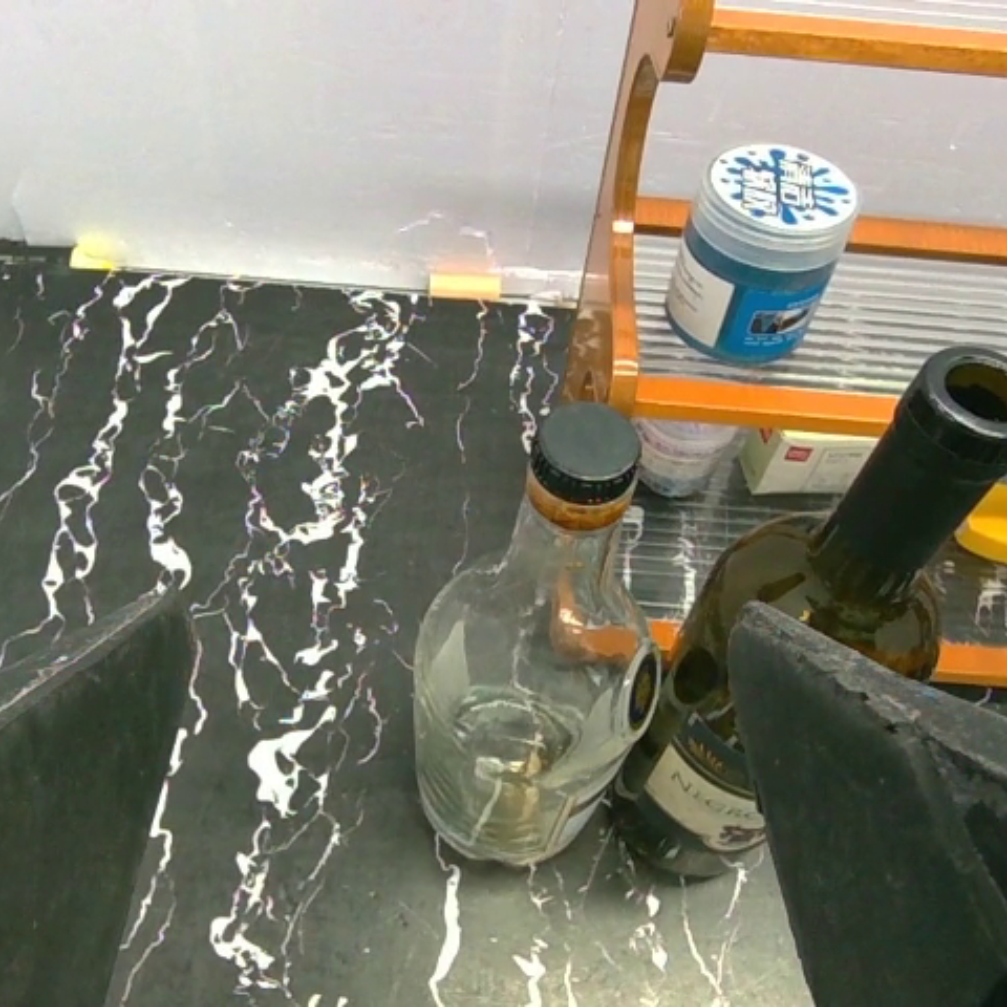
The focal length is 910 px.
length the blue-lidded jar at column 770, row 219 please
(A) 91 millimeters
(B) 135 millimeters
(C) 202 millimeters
(A)
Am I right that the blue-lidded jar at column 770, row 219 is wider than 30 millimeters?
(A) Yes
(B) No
(A)
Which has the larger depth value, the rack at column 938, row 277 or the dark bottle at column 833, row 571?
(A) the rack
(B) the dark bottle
(A)
